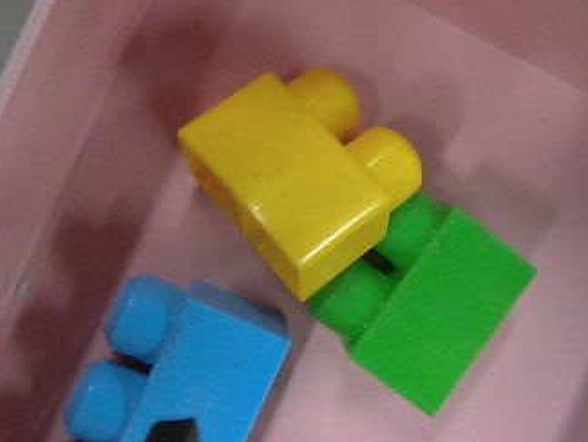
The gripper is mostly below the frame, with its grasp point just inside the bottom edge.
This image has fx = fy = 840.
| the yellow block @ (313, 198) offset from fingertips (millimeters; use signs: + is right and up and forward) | -41, 22, 115 |
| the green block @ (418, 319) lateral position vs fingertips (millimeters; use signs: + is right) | -6 |
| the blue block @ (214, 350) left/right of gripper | left |
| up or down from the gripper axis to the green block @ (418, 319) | down |
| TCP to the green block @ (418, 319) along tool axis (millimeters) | 133 |
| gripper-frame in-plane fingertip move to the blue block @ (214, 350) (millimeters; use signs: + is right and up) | -75, -32 |
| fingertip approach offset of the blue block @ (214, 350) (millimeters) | 121 |
